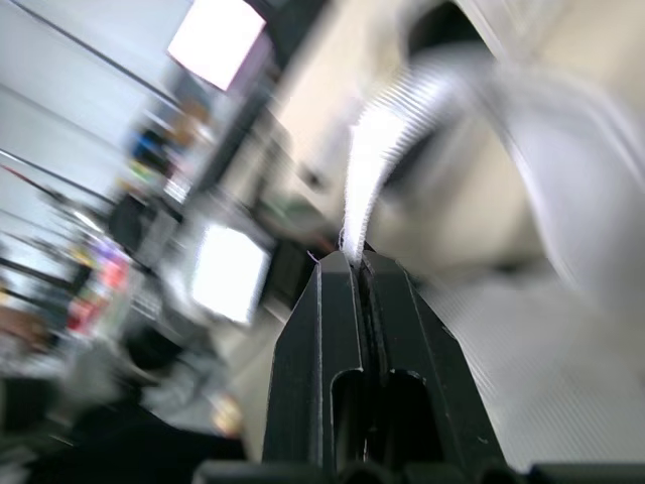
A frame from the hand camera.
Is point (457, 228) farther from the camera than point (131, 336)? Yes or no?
no
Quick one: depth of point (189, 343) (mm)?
309
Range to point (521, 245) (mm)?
189
